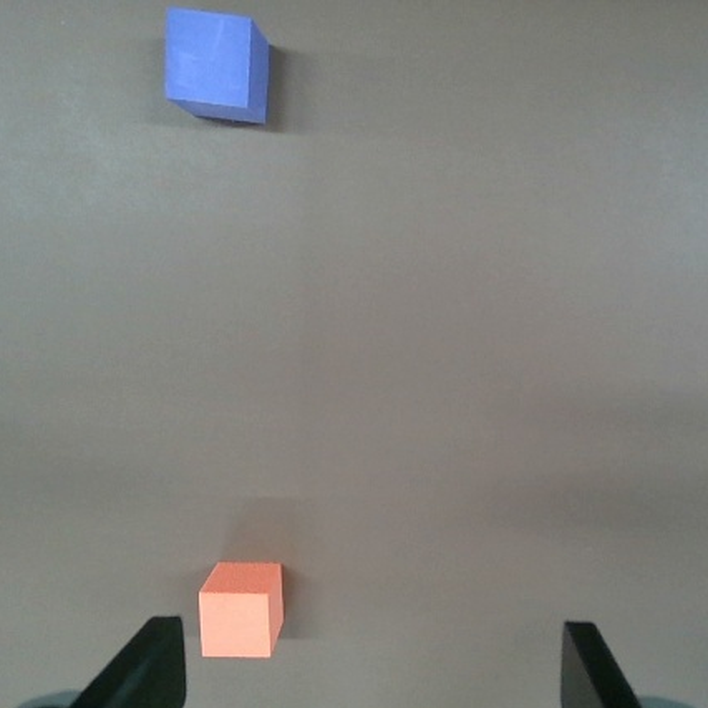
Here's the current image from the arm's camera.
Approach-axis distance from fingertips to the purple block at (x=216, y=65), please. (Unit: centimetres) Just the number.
32.5
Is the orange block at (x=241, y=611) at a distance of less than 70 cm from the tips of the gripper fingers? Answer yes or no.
yes
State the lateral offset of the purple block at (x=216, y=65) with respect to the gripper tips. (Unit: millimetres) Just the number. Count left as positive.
+133
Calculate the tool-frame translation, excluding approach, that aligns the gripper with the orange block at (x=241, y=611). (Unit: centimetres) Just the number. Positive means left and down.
(+14.2, +16.6)
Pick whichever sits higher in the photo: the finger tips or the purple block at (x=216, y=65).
the purple block at (x=216, y=65)
